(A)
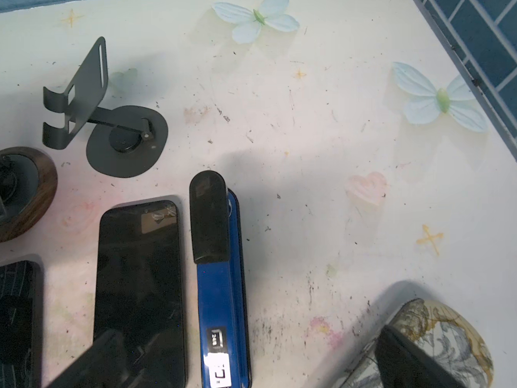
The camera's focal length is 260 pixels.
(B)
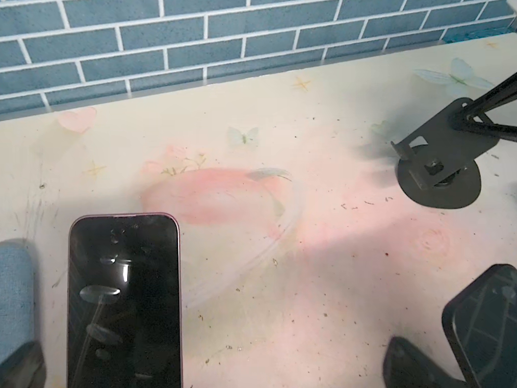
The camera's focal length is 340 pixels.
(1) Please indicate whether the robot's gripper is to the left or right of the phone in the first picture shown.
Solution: Right
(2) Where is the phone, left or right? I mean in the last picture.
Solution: Left
